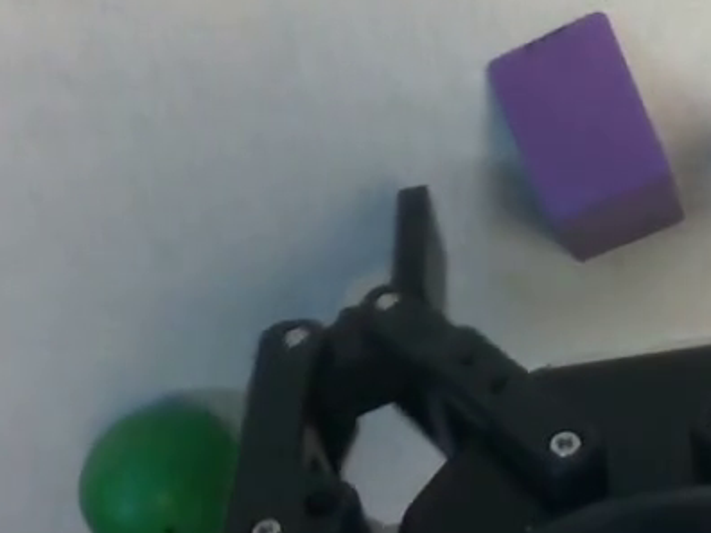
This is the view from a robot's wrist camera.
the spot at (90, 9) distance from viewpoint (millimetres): 252
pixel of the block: (586, 133)
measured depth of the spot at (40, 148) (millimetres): 270
